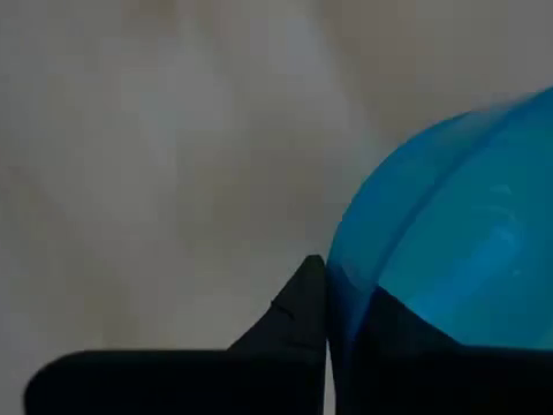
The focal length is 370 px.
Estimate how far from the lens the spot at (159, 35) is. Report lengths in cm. 14
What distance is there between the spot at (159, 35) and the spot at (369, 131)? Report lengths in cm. 9
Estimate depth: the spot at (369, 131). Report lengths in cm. 15
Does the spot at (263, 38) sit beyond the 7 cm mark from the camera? Yes.
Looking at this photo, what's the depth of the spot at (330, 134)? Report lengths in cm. 15
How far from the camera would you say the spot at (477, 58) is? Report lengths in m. 0.15
